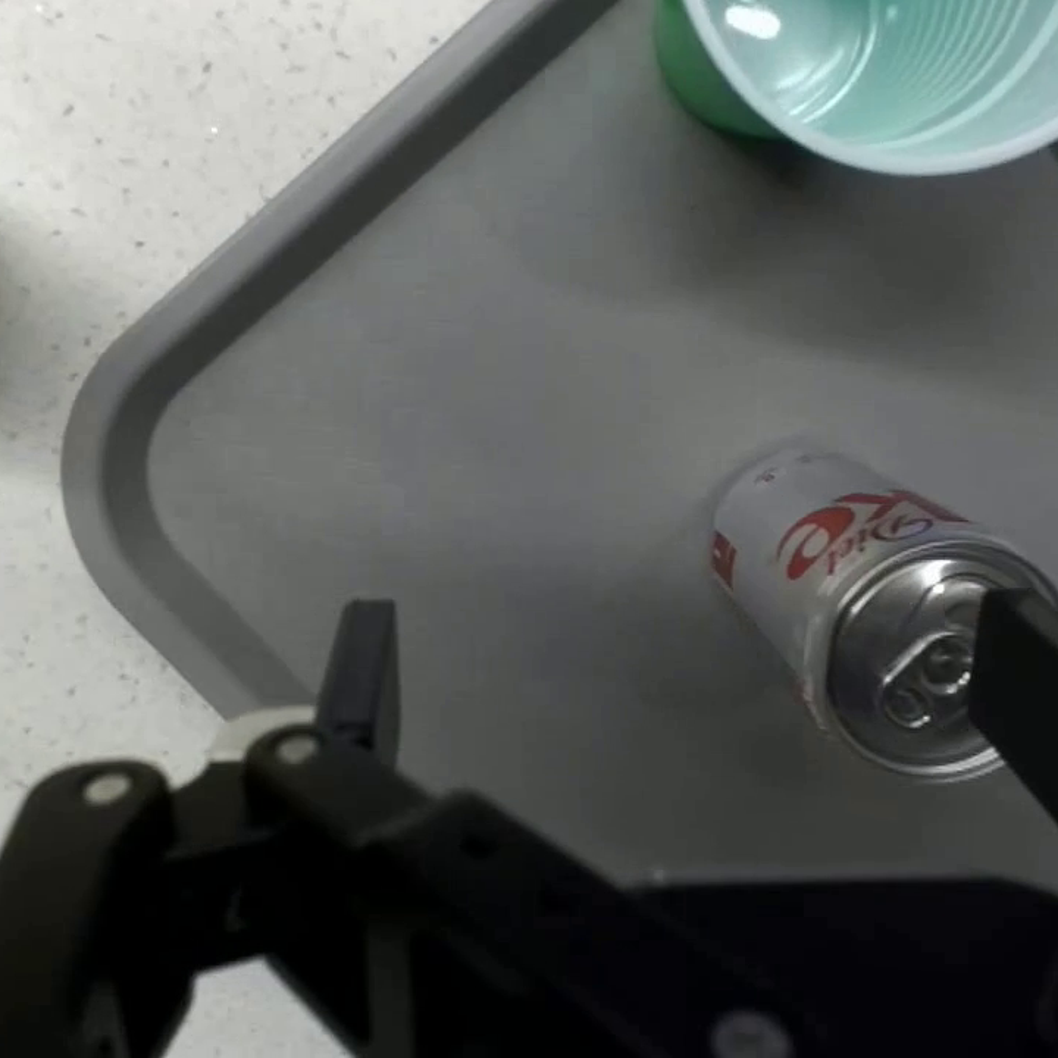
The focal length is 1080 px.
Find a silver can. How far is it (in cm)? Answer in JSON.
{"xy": [857, 570], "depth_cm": 23.0}
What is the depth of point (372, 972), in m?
0.100
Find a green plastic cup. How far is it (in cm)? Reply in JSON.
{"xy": [916, 85], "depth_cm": 26.2}
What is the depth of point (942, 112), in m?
0.239
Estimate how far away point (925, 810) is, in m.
0.351
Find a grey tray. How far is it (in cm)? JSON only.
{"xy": [563, 296], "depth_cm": 31.0}
